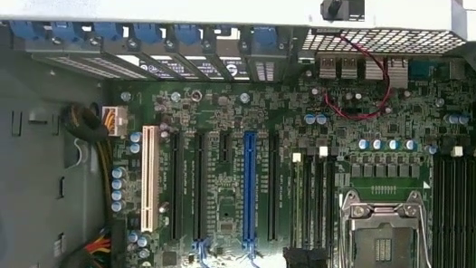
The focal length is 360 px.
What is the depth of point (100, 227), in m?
0.293
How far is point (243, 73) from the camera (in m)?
0.270
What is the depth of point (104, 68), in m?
0.248
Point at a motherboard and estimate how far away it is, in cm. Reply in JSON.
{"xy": [236, 173], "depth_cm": 30.8}
